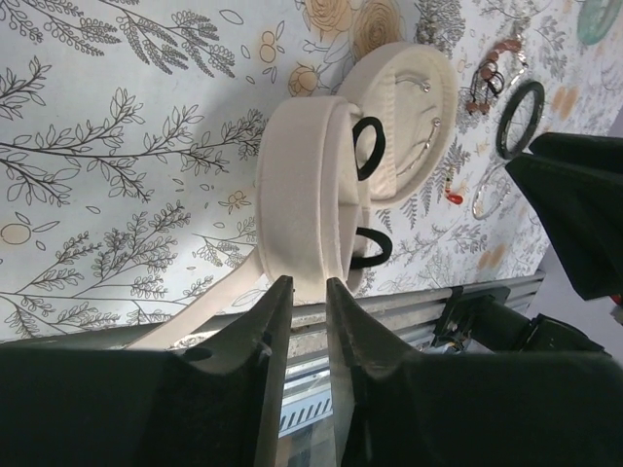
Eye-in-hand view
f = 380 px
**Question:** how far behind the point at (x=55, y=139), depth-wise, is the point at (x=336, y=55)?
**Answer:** about 6.5 cm

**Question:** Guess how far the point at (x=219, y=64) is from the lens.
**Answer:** about 16.5 cm

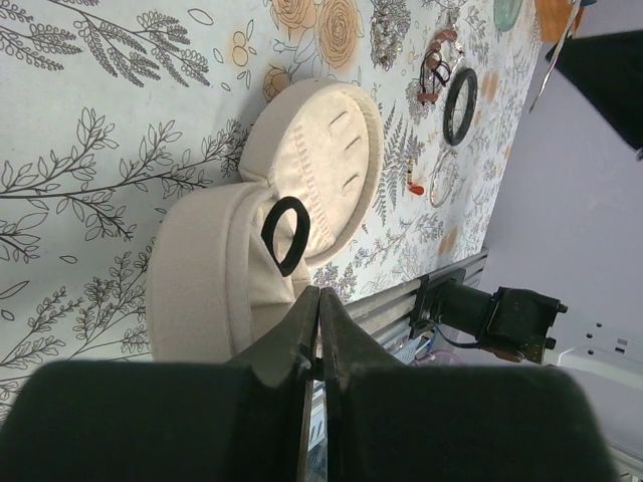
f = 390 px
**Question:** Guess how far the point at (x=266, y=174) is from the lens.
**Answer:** about 16.3 cm

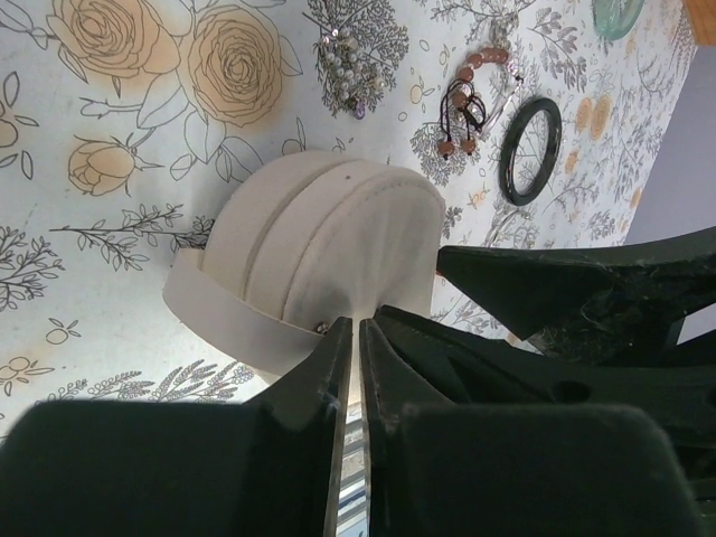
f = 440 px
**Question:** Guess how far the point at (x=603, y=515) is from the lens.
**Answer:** about 3.0 cm

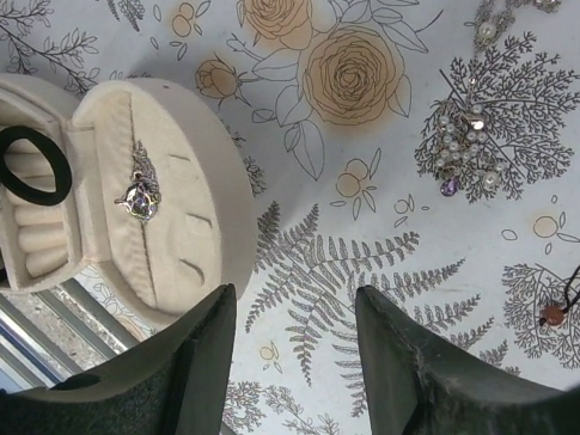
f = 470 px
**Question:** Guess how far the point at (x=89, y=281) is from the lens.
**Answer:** about 25.9 cm

